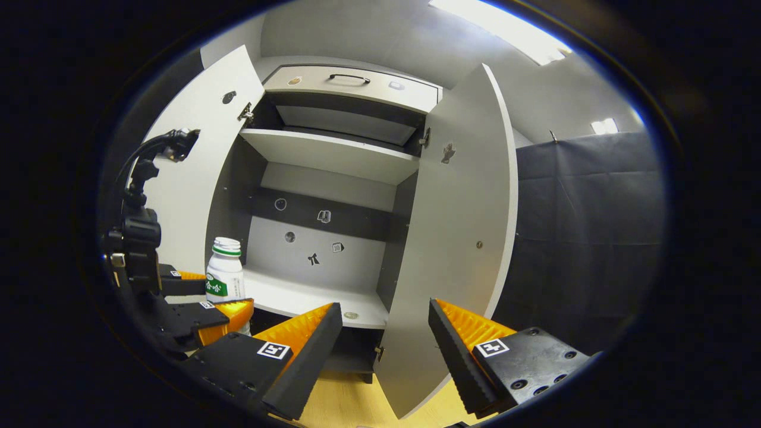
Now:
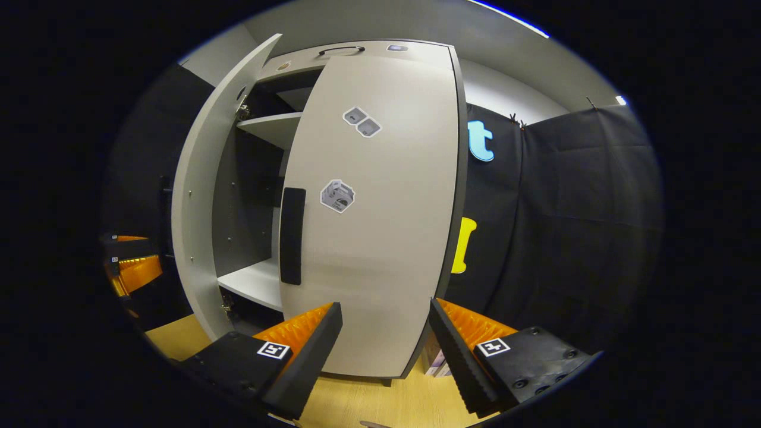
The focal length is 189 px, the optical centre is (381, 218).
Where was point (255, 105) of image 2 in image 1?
[258, 114]
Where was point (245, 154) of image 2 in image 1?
[238, 161]
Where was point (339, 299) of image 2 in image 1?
[337, 301]
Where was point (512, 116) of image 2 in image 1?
hidden
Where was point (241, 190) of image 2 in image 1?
[230, 196]
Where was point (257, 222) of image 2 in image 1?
[238, 229]
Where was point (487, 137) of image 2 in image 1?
hidden
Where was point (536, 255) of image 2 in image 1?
hidden
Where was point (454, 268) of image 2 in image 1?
hidden
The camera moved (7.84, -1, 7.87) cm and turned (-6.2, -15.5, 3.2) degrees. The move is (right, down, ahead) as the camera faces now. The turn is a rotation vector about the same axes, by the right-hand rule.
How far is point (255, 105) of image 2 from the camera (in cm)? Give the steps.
Same point in image 1: (258, 114)
Lens distortion: too large to triangulate
Depth ≈ 32.8 cm
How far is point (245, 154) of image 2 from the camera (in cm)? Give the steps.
Same point in image 1: (238, 161)
Lens distortion: too large to triangulate
Depth ≈ 38.0 cm
